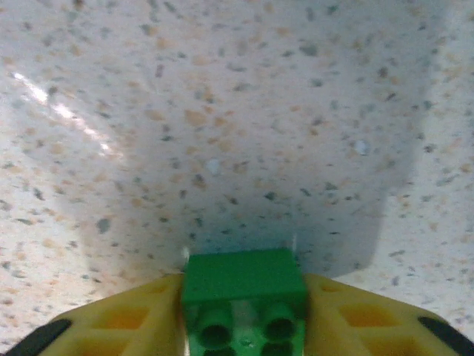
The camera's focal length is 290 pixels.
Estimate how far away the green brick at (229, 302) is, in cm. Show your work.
Actual size ≈ 3.2 cm
Opposite edges: (181, 302), (306, 302)
Size in the image = 306 - 181 = 125 px
Depth = focal length × actual size / size in the image = 290 × 3.2 / 125 = 7.4 cm
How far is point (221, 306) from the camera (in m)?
0.072
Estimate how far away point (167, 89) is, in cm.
7.1
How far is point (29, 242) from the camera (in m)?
0.082
